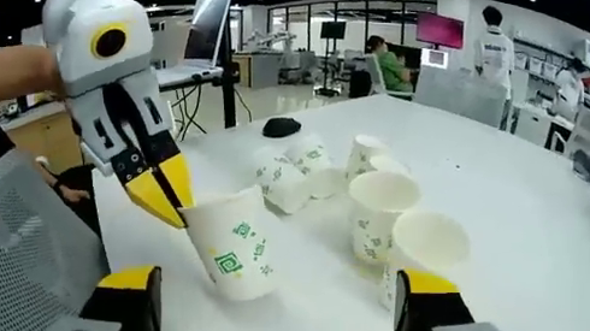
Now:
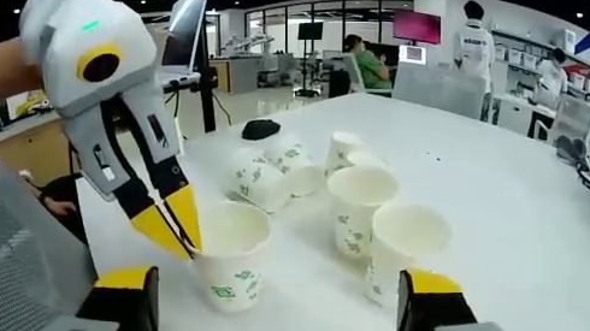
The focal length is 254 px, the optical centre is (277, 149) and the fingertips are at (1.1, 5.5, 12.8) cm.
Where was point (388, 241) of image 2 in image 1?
[408, 249]
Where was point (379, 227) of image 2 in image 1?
[399, 235]
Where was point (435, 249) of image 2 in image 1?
[454, 260]
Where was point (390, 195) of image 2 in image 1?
[411, 203]
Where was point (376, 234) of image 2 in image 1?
[396, 241]
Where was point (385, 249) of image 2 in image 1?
[405, 258]
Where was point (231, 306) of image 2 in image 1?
[240, 306]
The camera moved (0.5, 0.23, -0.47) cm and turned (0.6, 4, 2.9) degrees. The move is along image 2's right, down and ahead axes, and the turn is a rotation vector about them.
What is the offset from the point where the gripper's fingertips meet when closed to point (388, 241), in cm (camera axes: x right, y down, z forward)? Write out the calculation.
In image 1: (408, 249)
Lens distortion: too large to triangulate
Depth ≈ 17.1 cm
Right of the camera ≈ 8.5 cm
Down from the camera ≈ 7.0 cm
From the fingertips = (right, down, depth) − fingertips = (8.5, 7.0, 17.1) − (1.1, 5.5, 12.8) = (7.4, 1.5, 4.3) cm
If I closed now, would that point be between the fingertips? no
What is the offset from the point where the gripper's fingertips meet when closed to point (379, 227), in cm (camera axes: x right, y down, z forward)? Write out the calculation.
In image 1: (399, 235)
Lens distortion: too large to triangulate
Depth ≈ 18.6 cm
Right of the camera ≈ 8.2 cm
Down from the camera ≈ 6.3 cm
From the fingertips = (right, down, depth) − fingertips = (8.2, 6.3, 18.6) − (1.1, 5.5, 12.8) = (7.1, 0.8, 5.8) cm
If I closed now, would that point be between the fingertips? no
